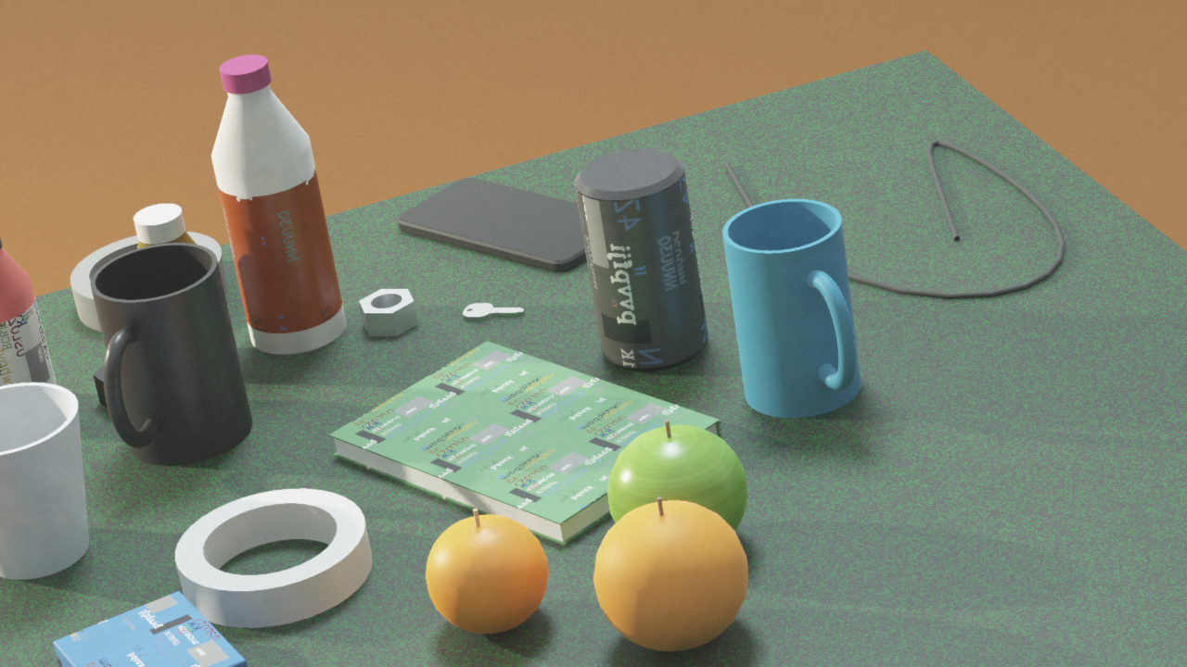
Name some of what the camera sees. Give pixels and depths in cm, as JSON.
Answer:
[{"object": "bottle", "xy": [274, 216], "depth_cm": 205.8}, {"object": "mug", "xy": [171, 355], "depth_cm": 195.9}]

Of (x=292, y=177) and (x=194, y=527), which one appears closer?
(x=194, y=527)

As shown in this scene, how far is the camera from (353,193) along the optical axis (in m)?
4.219

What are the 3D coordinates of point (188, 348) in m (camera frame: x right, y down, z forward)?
(-0.239, 0.009, 1.961)

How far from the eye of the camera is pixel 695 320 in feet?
6.588

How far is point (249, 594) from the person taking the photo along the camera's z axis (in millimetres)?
1806

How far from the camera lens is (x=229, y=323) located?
6.528 ft

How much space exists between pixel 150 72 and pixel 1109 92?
1372mm

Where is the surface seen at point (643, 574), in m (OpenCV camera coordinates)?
(0.025, 0.123, 1.696)

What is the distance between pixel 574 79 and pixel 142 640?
2731 mm

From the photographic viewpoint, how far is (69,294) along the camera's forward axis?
2.227m

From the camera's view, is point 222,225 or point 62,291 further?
point 222,225

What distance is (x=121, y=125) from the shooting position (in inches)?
178.13

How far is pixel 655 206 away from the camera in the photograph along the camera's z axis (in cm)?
196.1

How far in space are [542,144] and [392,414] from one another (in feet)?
7.565

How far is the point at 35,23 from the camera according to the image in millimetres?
4917

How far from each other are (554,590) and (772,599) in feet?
0.405

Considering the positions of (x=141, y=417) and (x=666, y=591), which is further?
(x=141, y=417)
